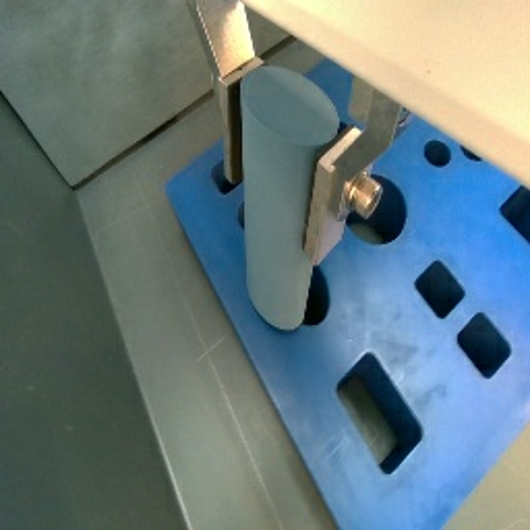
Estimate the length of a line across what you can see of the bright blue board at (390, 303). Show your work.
Actual size ~ 17.5 cm
Edge pixels: (260, 371), (521, 236)
Size in the image = sqrt((521 - 260)**2 + (371 - 236)**2) = 294 px
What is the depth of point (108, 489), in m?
0.178
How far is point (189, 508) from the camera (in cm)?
21.5
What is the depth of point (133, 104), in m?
0.311
